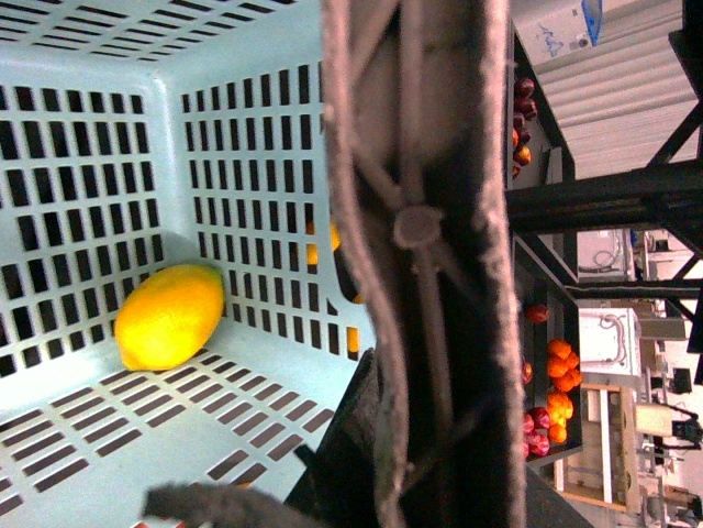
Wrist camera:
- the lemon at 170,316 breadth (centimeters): 7.0
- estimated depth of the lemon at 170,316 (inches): 11.6
